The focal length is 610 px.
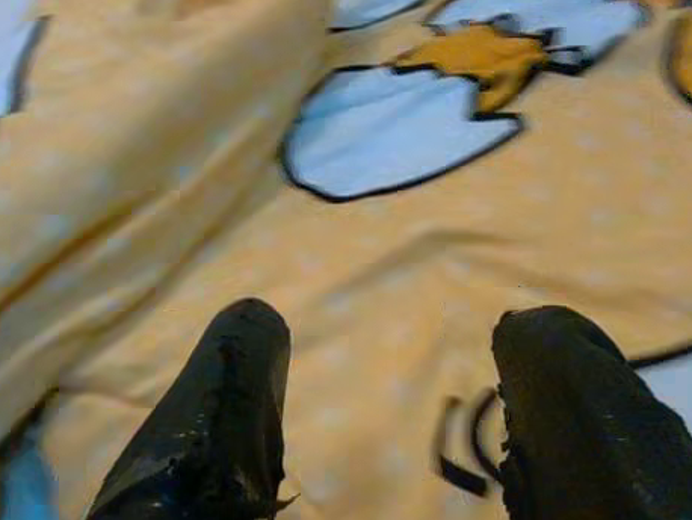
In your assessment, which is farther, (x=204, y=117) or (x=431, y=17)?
(x=431, y=17)

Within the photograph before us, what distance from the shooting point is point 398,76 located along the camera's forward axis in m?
0.372

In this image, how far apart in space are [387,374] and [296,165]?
0.483 feet

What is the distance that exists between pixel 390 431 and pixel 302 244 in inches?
4.25

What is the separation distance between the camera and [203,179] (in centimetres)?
29.5

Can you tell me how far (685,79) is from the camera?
0.319 metres

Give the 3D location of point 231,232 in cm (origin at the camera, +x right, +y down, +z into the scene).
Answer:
(-5.6, -1.4, 30.4)

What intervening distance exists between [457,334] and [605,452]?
0.173 meters

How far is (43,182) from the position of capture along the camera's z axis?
0.873 feet

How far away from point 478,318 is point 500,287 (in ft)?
0.058

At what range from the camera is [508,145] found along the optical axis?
12.18 inches

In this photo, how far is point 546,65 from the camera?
347 millimetres

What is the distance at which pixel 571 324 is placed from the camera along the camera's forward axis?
3.41 inches

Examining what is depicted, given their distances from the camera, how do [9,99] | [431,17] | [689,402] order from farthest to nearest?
[431,17] → [9,99] → [689,402]

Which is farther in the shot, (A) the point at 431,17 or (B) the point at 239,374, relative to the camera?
(A) the point at 431,17

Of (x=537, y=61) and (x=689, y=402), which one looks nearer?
(x=689, y=402)

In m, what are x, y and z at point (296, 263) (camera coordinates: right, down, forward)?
(-0.022, 0.002, 0.284)

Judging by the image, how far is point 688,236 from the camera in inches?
9.64

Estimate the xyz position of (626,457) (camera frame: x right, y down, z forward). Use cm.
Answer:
(2.9, 2.0, 6.1)

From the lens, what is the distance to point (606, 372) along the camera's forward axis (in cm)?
7.3

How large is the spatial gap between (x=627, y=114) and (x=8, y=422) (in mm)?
325

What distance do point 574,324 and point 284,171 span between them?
0.260 metres

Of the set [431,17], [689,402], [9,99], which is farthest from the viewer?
[431,17]
